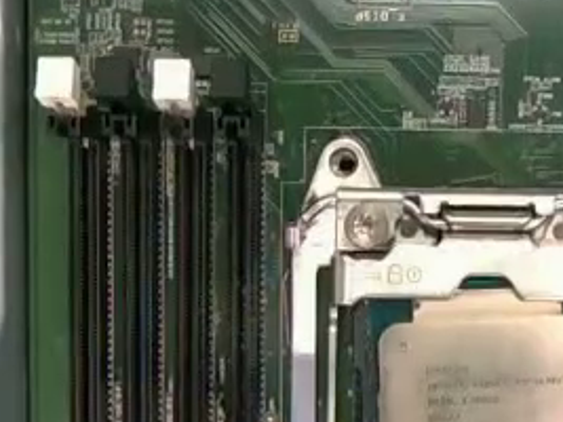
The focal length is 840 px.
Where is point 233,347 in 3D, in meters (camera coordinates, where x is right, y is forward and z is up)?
(-0.009, 0.168, -0.027)

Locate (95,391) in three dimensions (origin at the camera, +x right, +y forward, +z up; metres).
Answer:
(-0.036, 0.172, -0.036)

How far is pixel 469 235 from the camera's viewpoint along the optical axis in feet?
0.52

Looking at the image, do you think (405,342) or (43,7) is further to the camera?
(43,7)

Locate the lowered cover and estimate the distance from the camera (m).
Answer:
(313,406), 0.165 m

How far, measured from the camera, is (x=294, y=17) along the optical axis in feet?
0.56

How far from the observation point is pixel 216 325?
6.65 inches

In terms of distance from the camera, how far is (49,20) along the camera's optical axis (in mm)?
177

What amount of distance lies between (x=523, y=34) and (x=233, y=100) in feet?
0.19

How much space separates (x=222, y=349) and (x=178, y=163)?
37 millimetres

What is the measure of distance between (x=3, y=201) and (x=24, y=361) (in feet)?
0.10

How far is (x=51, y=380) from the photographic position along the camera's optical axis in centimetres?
17.4

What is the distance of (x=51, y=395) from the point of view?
0.17 meters

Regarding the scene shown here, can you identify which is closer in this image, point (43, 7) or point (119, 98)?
point (119, 98)

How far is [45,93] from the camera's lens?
0.16m

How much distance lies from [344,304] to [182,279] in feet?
0.11

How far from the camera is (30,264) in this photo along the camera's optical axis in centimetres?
17.5
